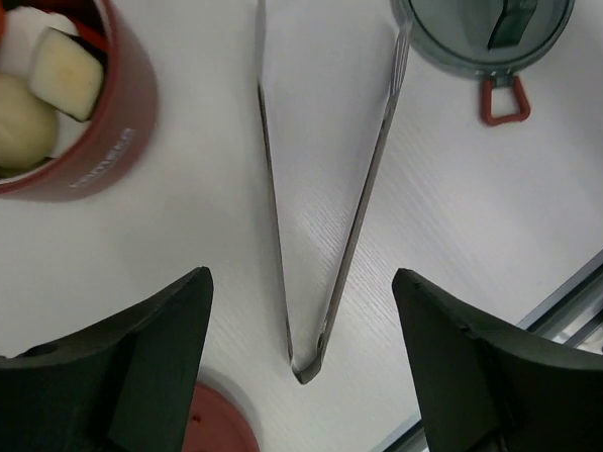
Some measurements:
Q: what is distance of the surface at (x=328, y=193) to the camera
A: approximately 29.9cm
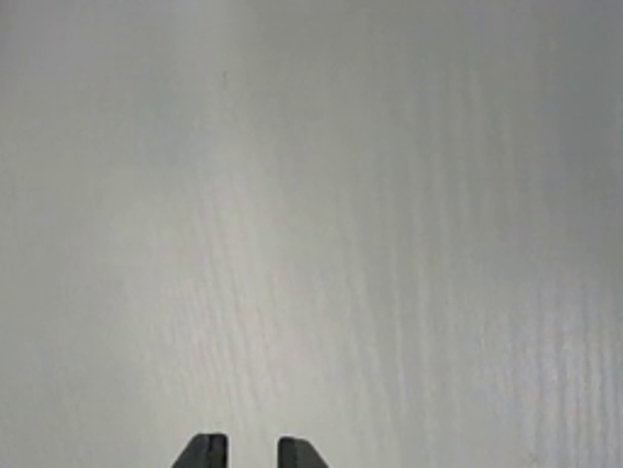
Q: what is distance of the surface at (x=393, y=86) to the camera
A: approximately 24.6cm
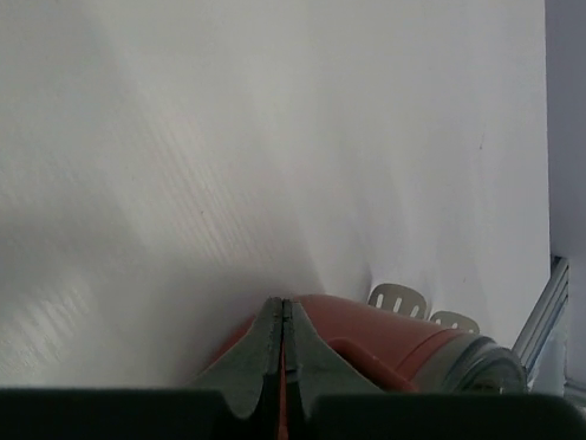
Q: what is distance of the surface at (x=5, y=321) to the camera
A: approximately 15.0cm
